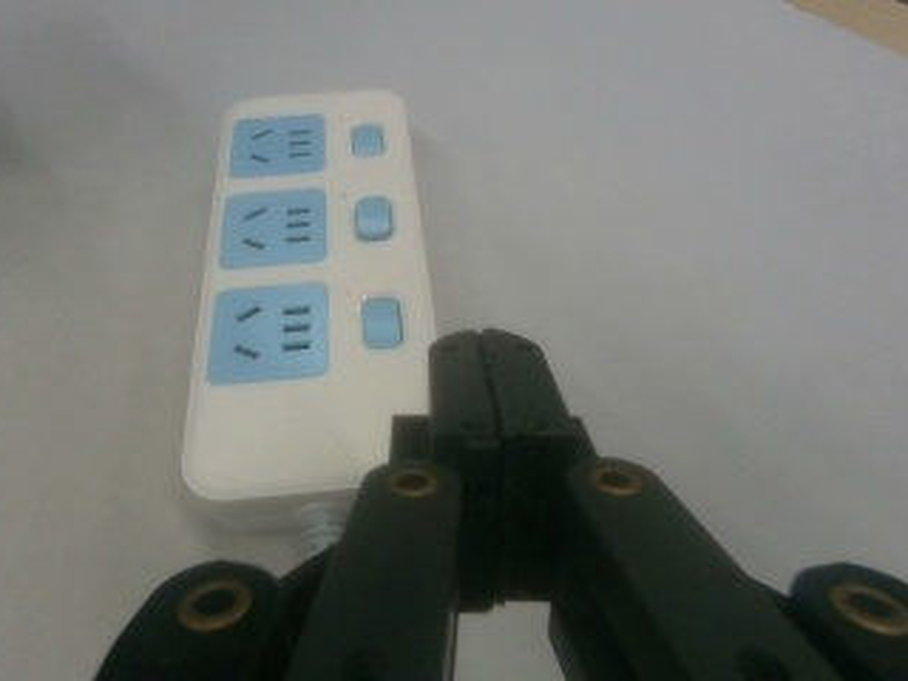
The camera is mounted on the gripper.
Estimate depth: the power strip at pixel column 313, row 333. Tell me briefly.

18.1 centimeters.

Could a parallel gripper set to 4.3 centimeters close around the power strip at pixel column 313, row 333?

no

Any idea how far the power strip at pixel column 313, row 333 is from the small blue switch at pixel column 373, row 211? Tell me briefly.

Roughly 5.0 centimeters.

